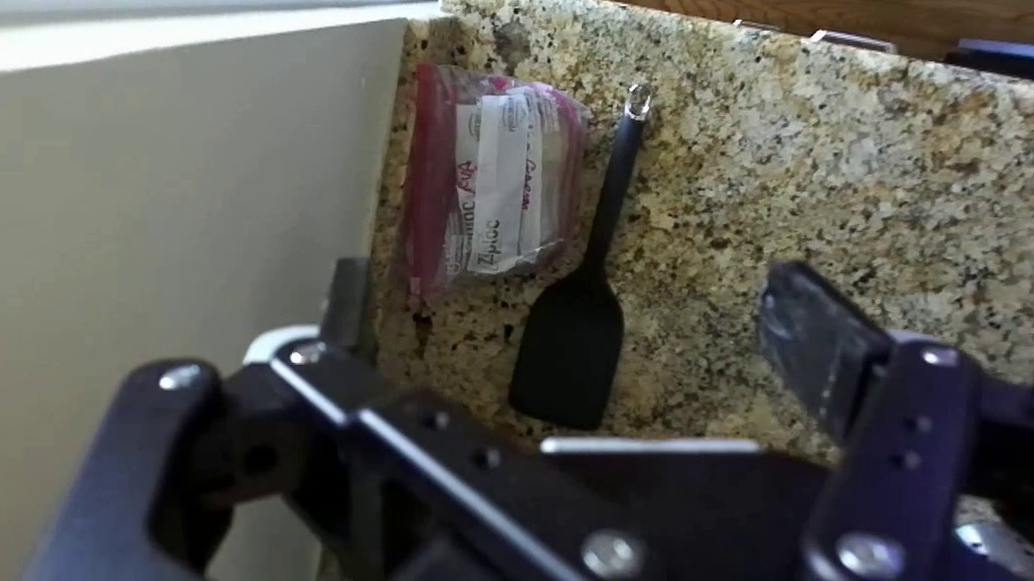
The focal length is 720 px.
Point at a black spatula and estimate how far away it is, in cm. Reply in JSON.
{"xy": [568, 344], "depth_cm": 73.9}
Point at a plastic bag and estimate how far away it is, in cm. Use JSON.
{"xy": [494, 178], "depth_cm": 63.7}
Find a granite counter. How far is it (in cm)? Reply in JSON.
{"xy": [784, 139], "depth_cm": 64.0}
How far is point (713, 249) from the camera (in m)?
0.681
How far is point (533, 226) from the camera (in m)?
0.668
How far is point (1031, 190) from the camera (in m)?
0.603
